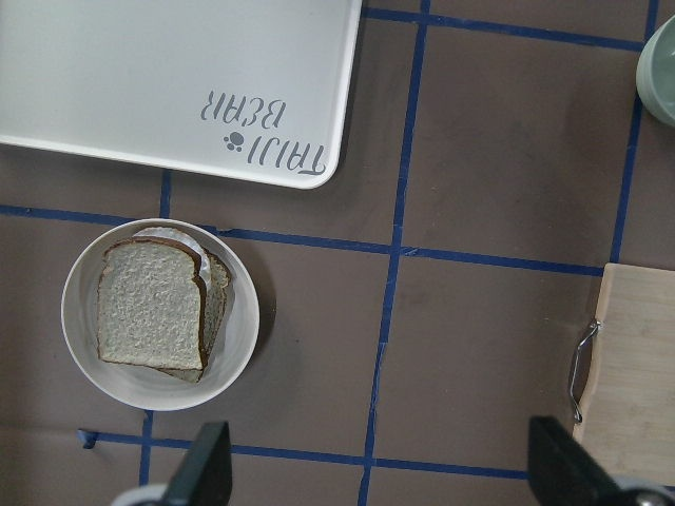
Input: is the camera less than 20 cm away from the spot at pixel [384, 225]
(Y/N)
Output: N
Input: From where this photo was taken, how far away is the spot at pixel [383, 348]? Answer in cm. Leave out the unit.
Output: 52.9
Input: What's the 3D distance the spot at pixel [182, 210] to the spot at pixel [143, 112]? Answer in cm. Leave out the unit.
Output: 10.5
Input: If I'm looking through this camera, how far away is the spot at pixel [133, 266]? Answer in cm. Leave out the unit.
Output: 46.4
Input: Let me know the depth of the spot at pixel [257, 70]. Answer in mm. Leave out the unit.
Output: 495
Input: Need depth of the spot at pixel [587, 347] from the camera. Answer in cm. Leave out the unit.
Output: 53.1
